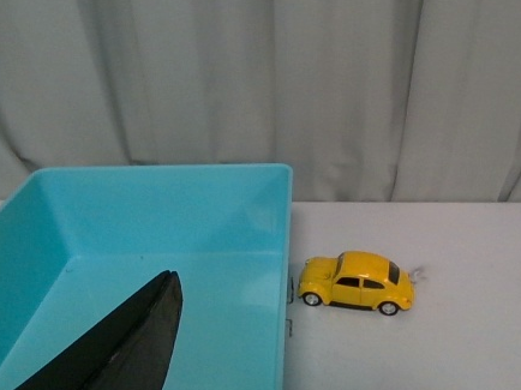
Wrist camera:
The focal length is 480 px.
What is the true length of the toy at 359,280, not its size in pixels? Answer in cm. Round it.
10
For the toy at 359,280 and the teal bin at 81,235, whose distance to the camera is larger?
teal bin
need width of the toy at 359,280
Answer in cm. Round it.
5
